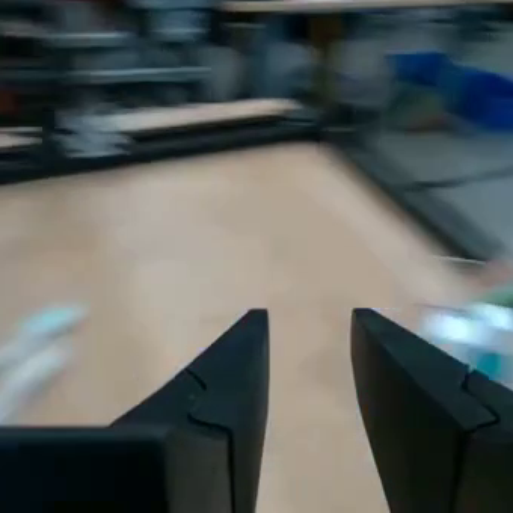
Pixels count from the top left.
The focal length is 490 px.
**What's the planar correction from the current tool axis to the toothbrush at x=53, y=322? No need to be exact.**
left by 181 mm and down by 143 mm

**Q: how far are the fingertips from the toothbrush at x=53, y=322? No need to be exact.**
~343 mm

